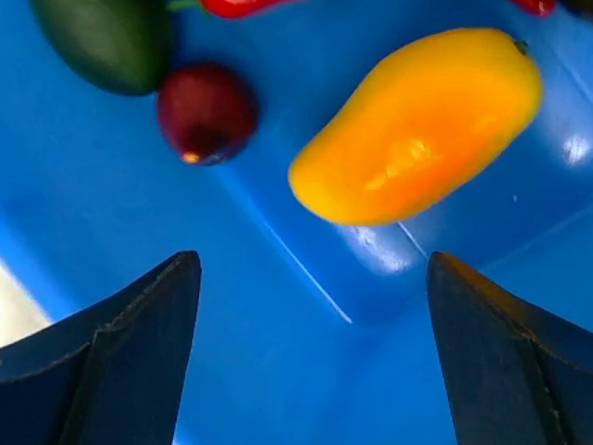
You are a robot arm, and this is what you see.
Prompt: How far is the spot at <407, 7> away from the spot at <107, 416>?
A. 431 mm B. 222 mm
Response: B. 222 mm

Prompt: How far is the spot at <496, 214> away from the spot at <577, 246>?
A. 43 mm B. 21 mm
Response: A. 43 mm

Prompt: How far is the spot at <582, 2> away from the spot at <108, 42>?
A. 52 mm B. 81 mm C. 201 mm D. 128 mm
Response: C. 201 mm

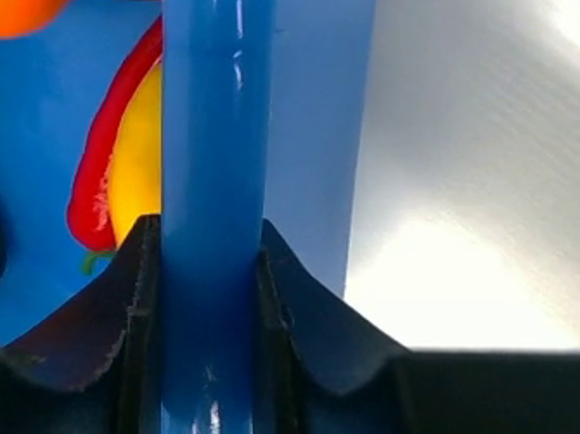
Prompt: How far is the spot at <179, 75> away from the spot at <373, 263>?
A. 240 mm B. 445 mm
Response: A. 240 mm

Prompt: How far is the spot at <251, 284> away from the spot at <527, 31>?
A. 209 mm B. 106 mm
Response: A. 209 mm

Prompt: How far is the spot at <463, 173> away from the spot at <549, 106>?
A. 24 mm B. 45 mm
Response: B. 45 mm

